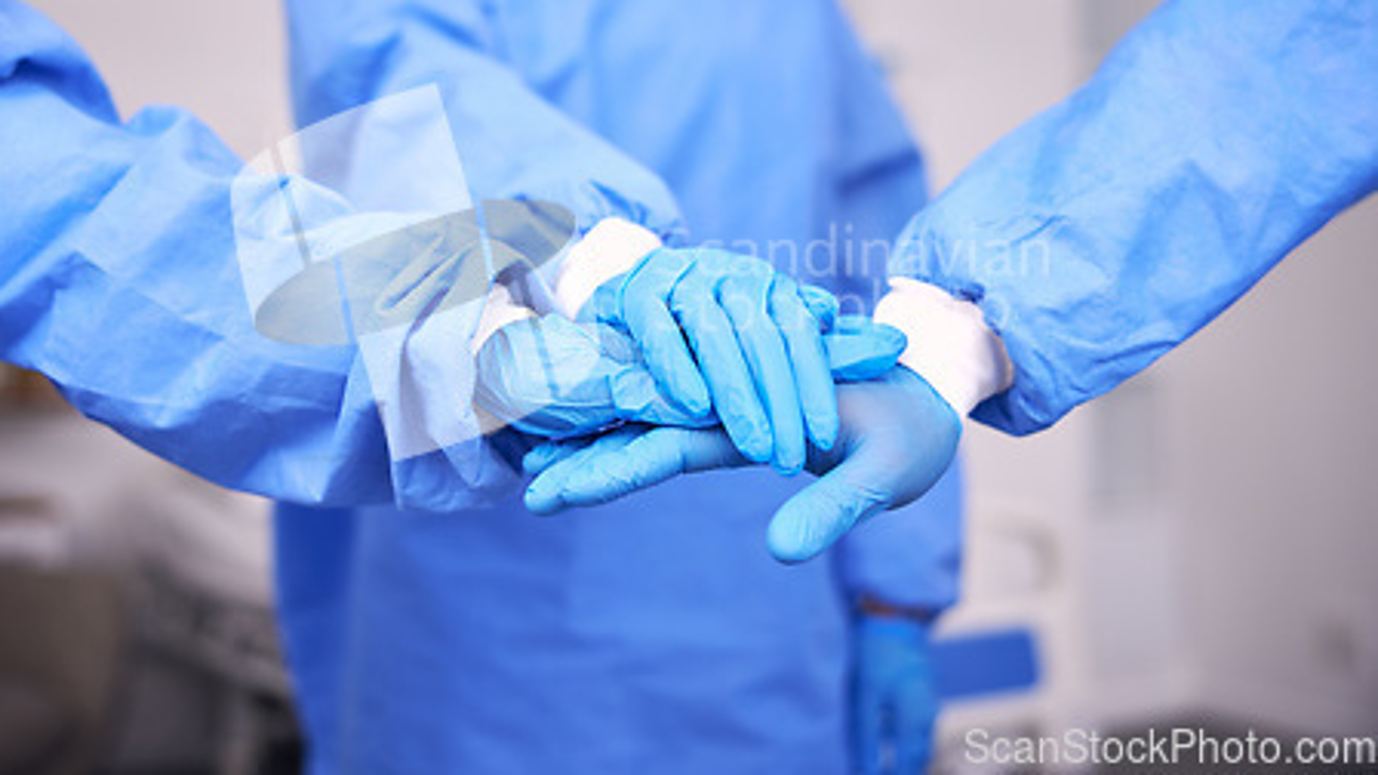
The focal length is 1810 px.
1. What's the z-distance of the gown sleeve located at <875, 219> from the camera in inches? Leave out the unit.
51.7
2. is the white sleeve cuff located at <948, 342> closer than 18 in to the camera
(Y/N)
N.
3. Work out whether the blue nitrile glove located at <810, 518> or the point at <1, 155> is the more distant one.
point at <1, 155>
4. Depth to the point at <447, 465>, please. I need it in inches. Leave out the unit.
34.4
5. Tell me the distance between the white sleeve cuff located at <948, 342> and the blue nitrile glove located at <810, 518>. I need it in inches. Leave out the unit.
5.9
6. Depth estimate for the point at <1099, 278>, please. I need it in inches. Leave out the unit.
33.4
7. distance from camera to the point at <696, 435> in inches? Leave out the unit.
32.0
